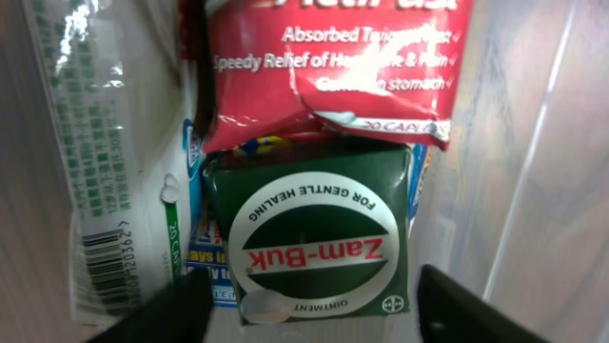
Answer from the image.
Q1. TCP to the green Zam-Buk box @ <309, 199>, side/vertical/depth components in inches?
A1. right 0.1 / up 1.0 / forward 0.3

Q2. The barcode @ <105, 298> sideways from the fingers: how far in inches?
A2. left 1.9

Q3. Fingertips: closer than 1.4 inches to the red medicine packet @ <345, 63>? (yes/no)
A3. no

